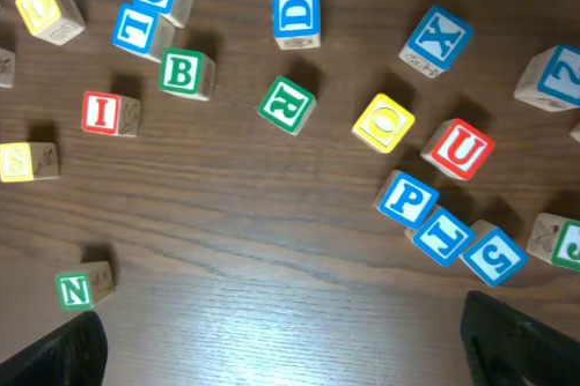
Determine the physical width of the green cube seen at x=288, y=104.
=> I'd put it at 3.2 cm.
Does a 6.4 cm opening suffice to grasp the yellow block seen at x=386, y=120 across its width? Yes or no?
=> Yes
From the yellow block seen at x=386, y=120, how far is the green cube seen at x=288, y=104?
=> Roughly 6.5 cm.
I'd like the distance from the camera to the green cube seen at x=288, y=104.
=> It's 25.5 cm away.
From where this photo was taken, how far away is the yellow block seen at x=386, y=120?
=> 24.6 cm from the camera.
